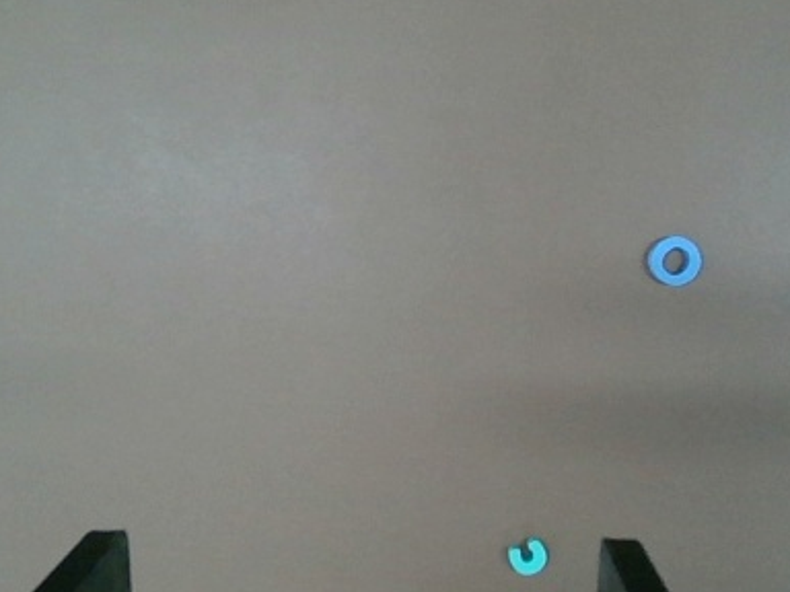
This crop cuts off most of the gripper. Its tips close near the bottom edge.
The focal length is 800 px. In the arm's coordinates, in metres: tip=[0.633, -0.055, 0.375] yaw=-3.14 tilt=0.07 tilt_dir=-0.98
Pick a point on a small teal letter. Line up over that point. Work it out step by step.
Small teal letter: at (527, 556)
Spot straight below the gripper: (424, 352)
Offset right in the image ≈ 0.068 m
Offset up in the image ≈ -0.141 m
Image right, in the arm's axes = (cos(yaw), sin(yaw)) = (cos(-3.14), sin(-3.14)) = (-1.000, -0.002)
Image up, in the arm's axes = (-sin(yaw), cos(yaw)) = (0.002, -1.000)
Move = offset right × image right + offset up × image up = 0.068 × (-1.000, -0.002) + (-0.141) × (0.002, -1.000) = (-0.068, 0.141) m
New position = tip + move = (0.633, -0.055) + (-0.068, 0.141) = (0.565, 0.086) m
Length of the move = √((-0.068)² + 0.141²) = 0.157 m
Lined up to begin with (within 0.02 m)? 0.157 ≥ 0.02, so no
